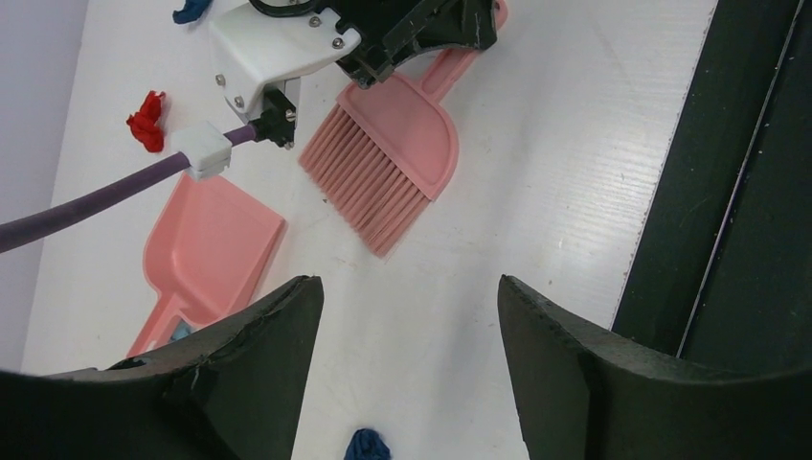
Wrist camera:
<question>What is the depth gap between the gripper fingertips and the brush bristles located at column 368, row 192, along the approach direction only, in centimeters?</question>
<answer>Around 16.0 cm</answer>
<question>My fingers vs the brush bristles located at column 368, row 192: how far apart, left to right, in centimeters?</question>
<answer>3.4 cm left</answer>
